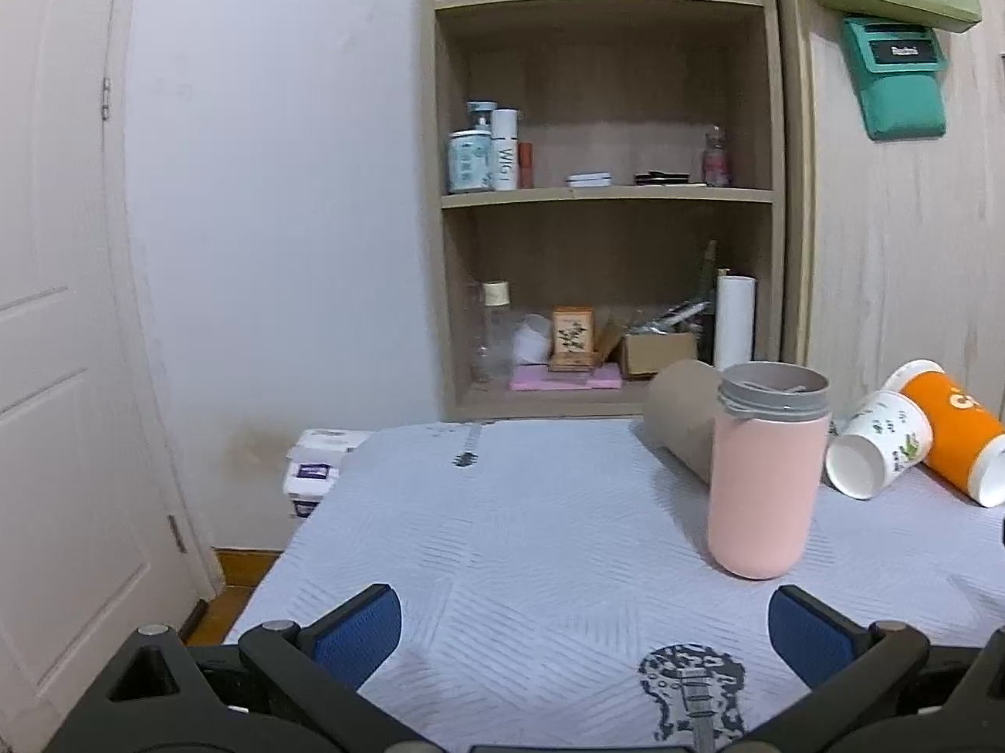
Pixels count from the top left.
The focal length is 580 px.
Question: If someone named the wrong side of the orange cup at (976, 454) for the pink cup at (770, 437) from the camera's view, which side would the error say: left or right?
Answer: Right.

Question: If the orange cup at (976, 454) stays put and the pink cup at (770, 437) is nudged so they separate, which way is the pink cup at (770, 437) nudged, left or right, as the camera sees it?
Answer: Left.

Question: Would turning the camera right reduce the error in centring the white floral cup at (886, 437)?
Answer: Yes.

